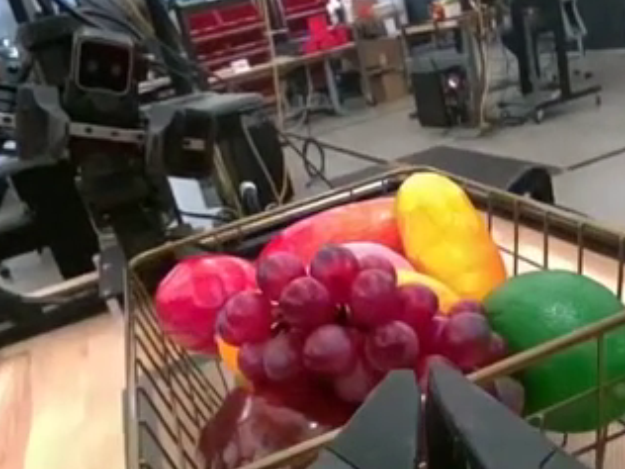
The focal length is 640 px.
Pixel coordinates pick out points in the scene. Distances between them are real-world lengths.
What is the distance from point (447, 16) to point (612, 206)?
267.5 cm

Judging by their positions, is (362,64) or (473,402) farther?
(362,64)

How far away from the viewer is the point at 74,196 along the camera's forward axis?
1.115 meters

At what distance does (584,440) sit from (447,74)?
5115mm

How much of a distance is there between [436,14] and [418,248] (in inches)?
204.56

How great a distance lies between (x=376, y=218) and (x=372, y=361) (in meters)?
0.160

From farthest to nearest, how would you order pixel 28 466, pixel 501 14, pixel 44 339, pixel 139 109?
1. pixel 501 14
2. pixel 44 339
3. pixel 139 109
4. pixel 28 466

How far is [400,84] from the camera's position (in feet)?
18.034

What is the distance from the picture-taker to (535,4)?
5.018m

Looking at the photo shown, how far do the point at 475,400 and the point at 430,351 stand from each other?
0.538 ft

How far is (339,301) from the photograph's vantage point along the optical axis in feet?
0.819

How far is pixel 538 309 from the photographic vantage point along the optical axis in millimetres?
258

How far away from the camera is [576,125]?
14.516 ft

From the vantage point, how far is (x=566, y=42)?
201.62 inches

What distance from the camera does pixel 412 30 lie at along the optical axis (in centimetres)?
522.8

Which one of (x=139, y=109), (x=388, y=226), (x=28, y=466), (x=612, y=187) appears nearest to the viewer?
(x=388, y=226)

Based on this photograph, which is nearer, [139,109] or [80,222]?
[139,109]

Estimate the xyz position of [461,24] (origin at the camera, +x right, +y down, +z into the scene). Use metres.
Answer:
(1.170, -1.619, 5.066)

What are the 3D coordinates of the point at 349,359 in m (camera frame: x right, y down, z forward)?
(0.014, 0.046, 0.235)

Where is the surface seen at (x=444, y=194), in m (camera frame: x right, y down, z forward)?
(0.073, -0.021, 0.352)

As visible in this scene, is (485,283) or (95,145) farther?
(95,145)

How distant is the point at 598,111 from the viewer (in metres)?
4.612

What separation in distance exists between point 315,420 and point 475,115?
510.0cm
